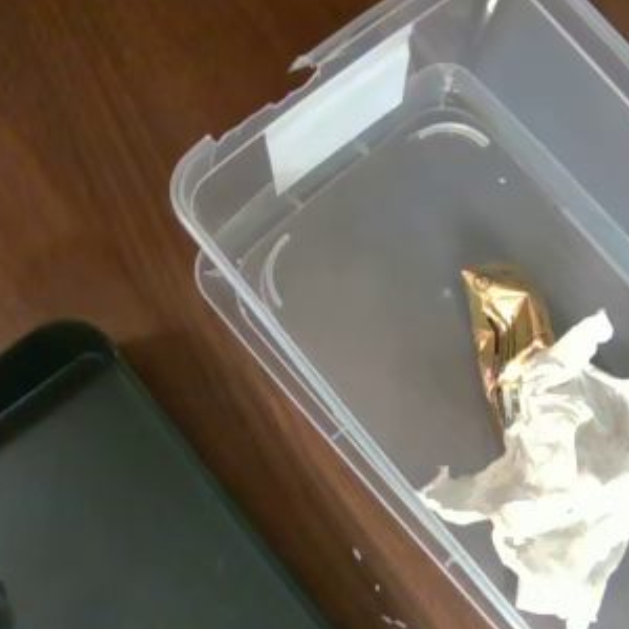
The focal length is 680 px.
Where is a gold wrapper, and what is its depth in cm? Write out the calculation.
Position in the image: (508, 311)
Edges: (475, 350), (552, 335)
Apparent size = √((552 − 475)² + (350 − 335)²) = 78 px
Real size ≈ 4.0 cm
Depth = focal length × real size ÷ apparent size = 680 × 4.0 ÷ 78 = 34.9 cm
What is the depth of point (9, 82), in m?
0.37
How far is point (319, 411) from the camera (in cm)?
35.1
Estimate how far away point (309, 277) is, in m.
0.36
